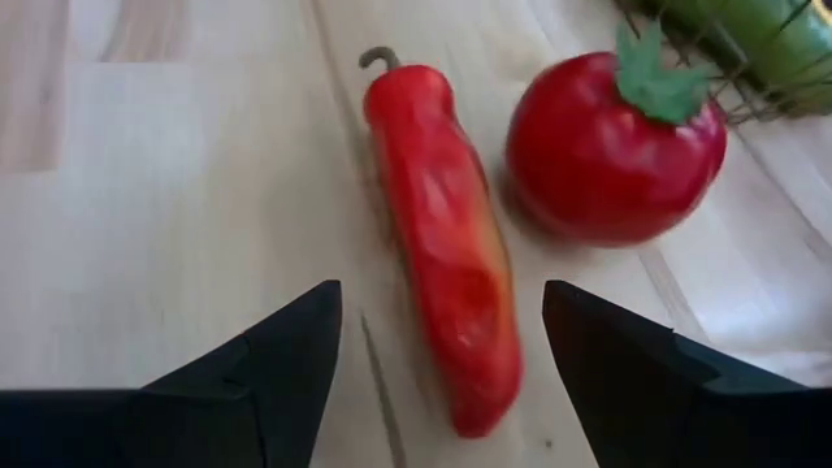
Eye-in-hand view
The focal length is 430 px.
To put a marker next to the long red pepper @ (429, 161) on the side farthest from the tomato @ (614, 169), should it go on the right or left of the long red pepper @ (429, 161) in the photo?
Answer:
left
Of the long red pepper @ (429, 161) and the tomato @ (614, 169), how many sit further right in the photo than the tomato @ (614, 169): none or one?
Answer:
none
